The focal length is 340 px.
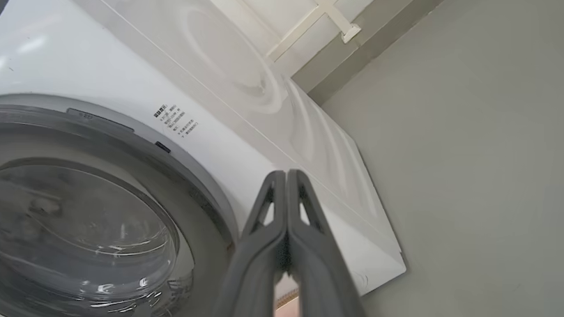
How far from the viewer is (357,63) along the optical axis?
1250mm

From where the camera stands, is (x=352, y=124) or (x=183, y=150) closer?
(x=183, y=150)

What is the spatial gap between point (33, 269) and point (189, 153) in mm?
395

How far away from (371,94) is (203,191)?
0.829m

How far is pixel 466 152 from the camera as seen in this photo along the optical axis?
2.298 ft

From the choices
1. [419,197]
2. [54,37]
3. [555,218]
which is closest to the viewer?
[54,37]

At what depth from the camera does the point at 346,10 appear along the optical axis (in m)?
1.396

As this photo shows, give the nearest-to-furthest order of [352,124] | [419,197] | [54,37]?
[54,37]
[419,197]
[352,124]

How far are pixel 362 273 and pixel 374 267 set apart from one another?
0.023 metres

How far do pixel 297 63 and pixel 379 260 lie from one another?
3.575 ft

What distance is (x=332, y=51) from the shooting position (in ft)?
4.471

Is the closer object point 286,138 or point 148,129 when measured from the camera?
point 148,129

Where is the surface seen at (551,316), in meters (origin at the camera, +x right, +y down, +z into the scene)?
(0.340, 0.201, 0.435)

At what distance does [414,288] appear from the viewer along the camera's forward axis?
60.3cm

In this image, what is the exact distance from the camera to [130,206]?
0.542m

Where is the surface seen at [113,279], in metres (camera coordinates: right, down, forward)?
(-0.314, 0.224, 0.628)

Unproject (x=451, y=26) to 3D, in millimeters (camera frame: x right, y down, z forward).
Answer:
(498, -392, 1015)

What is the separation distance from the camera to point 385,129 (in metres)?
0.951

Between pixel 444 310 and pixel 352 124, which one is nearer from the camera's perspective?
pixel 444 310

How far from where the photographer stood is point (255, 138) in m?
0.465

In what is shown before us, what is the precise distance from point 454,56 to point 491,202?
0.487 metres

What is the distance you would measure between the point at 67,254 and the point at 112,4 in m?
0.456

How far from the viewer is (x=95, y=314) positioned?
606 millimetres
